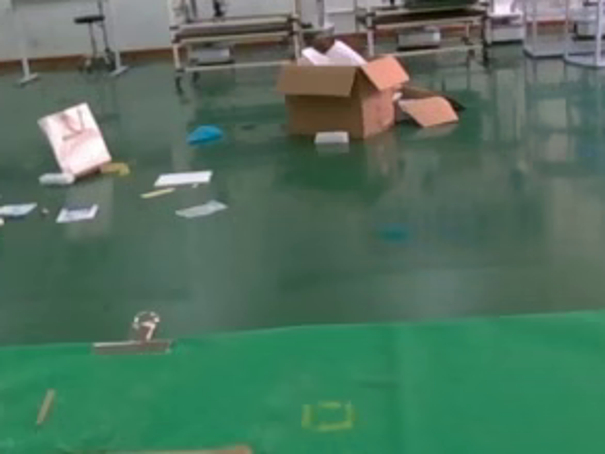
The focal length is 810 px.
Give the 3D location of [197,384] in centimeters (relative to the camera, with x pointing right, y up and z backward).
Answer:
(-8.8, -13.4, -70.6)

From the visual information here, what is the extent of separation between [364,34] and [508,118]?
2180mm

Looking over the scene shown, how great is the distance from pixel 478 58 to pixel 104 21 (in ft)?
10.546

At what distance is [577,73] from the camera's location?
602.9cm

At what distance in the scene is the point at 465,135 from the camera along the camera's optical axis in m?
4.687

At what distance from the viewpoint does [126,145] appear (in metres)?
4.959

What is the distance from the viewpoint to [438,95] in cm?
533.5

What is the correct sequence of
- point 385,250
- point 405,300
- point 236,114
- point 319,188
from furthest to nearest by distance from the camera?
point 236,114 → point 319,188 → point 385,250 → point 405,300

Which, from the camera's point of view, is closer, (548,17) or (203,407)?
(203,407)

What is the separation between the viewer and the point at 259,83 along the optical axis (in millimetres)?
6404

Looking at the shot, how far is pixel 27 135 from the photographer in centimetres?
539.9

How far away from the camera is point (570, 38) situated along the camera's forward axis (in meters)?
6.647

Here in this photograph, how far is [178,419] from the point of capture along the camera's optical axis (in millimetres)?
660

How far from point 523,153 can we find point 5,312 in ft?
8.839

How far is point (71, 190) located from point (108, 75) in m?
3.192

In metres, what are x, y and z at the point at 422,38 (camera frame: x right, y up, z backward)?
(1.038, 1.633, -6.877)

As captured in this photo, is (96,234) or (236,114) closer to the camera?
(96,234)

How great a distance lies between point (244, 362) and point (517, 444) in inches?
10.37

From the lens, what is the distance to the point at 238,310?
110.48 inches

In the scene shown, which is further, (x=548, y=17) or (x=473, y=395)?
(x=548, y=17)

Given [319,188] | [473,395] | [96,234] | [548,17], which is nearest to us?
[473,395]

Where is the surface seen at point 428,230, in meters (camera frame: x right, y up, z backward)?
(0.532, -0.011, -3.378)

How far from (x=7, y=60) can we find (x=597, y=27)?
198.08 inches
